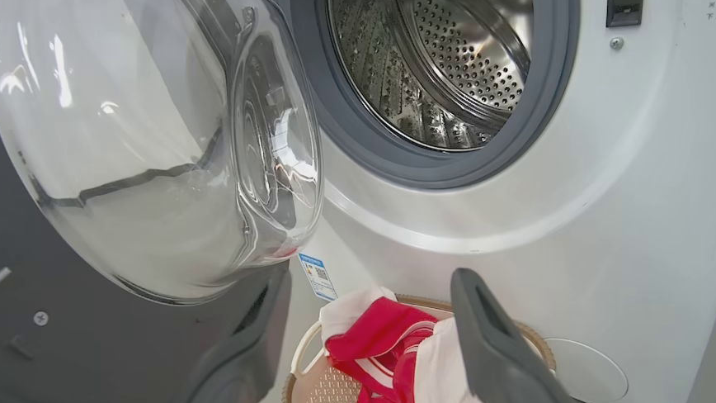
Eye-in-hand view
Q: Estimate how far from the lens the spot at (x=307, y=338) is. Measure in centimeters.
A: 50.8 centimeters
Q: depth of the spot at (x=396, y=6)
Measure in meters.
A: 0.677 meters
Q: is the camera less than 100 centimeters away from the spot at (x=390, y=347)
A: yep
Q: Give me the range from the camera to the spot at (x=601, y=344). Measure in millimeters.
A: 414 millimeters
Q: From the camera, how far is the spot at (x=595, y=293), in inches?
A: 15.2 inches
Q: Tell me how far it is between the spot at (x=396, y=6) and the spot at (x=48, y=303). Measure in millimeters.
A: 642 millimeters
